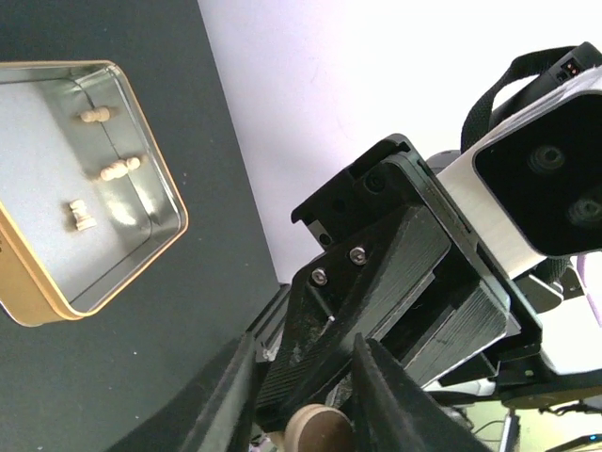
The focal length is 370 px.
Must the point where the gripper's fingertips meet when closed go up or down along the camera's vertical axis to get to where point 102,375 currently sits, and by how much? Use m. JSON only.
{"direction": "down", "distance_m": 0.101}

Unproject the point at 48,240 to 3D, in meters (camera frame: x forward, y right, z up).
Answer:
(0.310, -0.216, -0.010)

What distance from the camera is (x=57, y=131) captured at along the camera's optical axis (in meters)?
0.338

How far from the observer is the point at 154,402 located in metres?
0.387

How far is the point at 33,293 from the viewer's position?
0.840ft

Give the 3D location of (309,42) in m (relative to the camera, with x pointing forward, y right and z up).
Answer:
(0.701, 0.016, 0.356)

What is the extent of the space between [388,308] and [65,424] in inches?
12.45

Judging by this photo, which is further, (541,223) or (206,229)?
(206,229)

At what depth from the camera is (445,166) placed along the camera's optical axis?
0.211m

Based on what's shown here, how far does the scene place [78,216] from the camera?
1.095 ft

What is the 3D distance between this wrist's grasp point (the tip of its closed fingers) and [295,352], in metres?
0.015

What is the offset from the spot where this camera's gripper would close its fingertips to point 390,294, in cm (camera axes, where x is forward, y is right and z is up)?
(1.0, 2.5, 1.4)

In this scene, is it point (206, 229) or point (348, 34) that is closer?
point (206, 229)

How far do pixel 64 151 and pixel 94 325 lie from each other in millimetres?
165

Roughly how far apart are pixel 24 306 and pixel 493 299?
0.303 metres

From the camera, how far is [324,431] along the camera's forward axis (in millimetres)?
79

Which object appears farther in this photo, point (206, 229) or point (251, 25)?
point (251, 25)

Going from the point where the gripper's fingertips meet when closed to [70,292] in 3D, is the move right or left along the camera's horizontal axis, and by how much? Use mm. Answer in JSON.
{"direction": "left", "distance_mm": 203}

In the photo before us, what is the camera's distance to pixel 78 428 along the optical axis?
0.991 feet

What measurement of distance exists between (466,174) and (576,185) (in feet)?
0.128

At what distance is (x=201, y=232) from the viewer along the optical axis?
0.538m

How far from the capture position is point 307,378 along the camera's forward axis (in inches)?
3.51

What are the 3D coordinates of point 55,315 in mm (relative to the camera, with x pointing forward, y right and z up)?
(264, -179, -63)

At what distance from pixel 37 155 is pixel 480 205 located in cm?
35.0

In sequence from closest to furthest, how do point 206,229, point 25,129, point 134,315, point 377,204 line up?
1. point 377,204
2. point 25,129
3. point 134,315
4. point 206,229

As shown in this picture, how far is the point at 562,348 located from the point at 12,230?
1.537ft

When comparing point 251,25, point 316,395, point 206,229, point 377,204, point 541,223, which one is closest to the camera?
point 316,395
